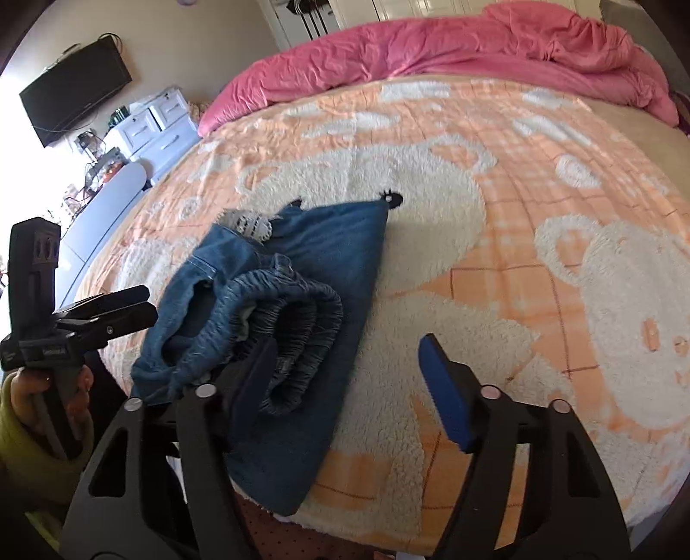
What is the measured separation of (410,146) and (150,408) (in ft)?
1.174

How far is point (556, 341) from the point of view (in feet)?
0.396

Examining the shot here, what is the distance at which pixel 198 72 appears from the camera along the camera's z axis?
1.526 meters

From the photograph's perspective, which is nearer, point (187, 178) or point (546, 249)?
point (546, 249)

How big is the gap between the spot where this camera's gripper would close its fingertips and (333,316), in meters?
0.032

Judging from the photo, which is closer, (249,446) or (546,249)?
(249,446)

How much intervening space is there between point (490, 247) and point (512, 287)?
0.040 metres

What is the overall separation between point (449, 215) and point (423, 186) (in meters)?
0.053

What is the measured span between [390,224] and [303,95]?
71.7cm

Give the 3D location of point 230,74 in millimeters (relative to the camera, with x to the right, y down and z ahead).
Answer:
(-1098, -1940, 1851)

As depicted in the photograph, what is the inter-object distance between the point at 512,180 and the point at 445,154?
9.1 cm

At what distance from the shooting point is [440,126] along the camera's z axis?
12.69 inches

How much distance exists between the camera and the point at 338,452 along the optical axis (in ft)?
0.425

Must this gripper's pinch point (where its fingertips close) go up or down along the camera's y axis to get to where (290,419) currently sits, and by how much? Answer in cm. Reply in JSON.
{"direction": "down", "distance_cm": 4.8}

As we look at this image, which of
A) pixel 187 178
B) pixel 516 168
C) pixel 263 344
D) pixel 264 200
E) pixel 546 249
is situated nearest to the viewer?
pixel 263 344

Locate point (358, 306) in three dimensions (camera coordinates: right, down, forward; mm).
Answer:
(9, 20, 169)

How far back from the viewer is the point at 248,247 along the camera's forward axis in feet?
0.582

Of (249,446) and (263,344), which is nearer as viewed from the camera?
(263,344)

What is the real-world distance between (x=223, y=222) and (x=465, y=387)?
0.784 feet

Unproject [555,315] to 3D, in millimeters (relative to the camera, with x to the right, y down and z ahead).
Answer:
(136, 27, 130)

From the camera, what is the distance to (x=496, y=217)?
0.199 m

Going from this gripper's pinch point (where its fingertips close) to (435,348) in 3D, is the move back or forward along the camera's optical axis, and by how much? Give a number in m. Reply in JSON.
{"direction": "back", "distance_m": 0.030}

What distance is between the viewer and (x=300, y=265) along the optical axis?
0.196 meters

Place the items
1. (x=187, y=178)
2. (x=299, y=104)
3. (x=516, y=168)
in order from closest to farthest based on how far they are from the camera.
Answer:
(x=516, y=168) < (x=187, y=178) < (x=299, y=104)

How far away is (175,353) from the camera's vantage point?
0.474 feet

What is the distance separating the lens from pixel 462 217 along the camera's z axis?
0.211 metres

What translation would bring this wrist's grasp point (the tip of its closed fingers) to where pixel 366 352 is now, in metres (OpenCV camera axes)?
(0.013, 0.013, 0.033)
